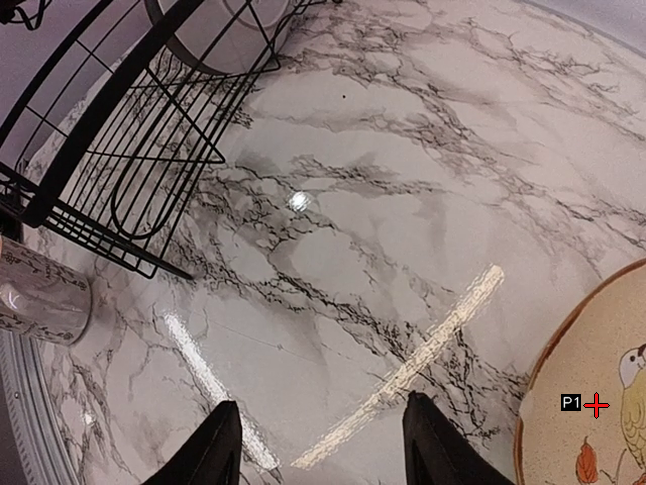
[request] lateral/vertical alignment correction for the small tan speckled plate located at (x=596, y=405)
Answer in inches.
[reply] 6.1 inches right, 2.2 inches down
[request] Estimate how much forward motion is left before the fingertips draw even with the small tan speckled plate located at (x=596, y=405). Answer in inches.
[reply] 0.7 inches
